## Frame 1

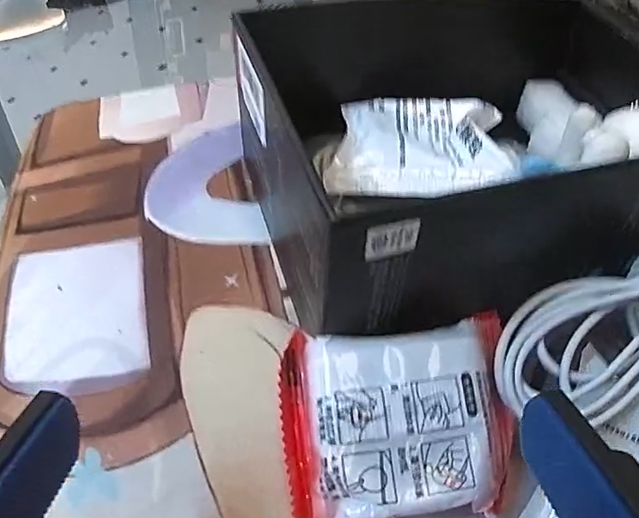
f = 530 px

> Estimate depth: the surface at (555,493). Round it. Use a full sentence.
The range from the camera to the surface at (555,493) is 9 cm.
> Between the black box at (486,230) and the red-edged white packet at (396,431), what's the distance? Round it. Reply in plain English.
Straight-line distance, the black box at (486,230) to the red-edged white packet at (396,431): 6 cm.
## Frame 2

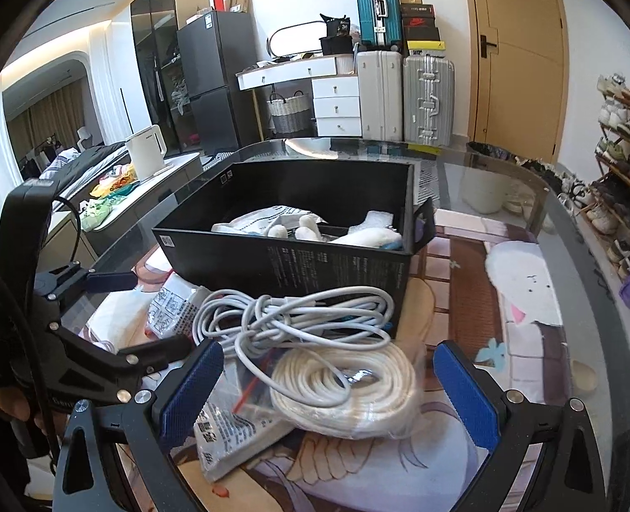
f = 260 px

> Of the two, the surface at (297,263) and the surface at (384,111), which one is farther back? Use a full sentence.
Comparing how far the surface at (297,263) and the surface at (384,111) are from the camera, the farther is the surface at (384,111).
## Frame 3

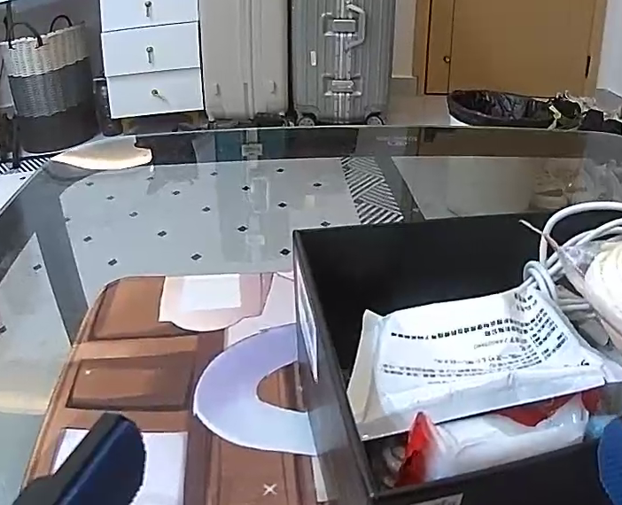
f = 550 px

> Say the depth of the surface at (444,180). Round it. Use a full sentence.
In this image, the depth of the surface at (444,180) is roughly 46 cm.
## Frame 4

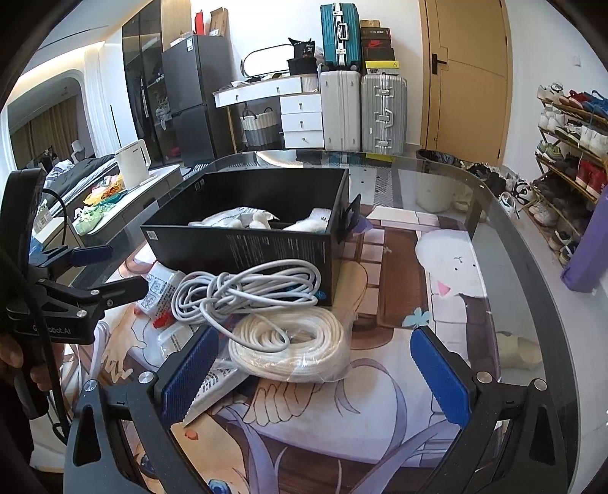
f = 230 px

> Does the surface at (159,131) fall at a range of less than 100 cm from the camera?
Nope.
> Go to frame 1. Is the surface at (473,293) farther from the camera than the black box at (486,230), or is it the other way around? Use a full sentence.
Comparing the black box at (486,230) and the surface at (473,293), the more distant object is the surface at (473,293).
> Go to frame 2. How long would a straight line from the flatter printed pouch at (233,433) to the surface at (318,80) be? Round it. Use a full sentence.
The surface at (318,80) lies at a distance from the flatter printed pouch at (233,433) of about 199 cm.
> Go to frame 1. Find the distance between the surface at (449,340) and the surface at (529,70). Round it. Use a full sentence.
The 3D distance between the surface at (449,340) and the surface at (529,70) comes to 17 cm.
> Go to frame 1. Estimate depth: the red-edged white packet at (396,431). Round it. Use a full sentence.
The photo places the red-edged white packet at (396,431) at a depth of 13 cm.
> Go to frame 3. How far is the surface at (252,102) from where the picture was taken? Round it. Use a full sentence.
Measured from the camera, the surface at (252,102) is 183 cm away.
